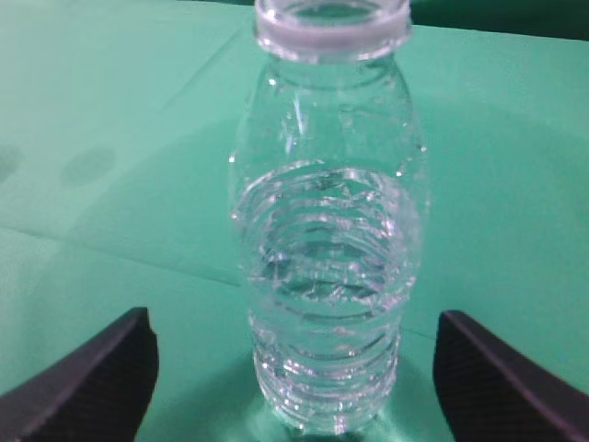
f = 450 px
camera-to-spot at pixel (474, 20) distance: 45.8 centimetres.
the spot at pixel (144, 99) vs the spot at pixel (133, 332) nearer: The spot at pixel (133, 332).
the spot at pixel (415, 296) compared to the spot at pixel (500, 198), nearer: The spot at pixel (415, 296).
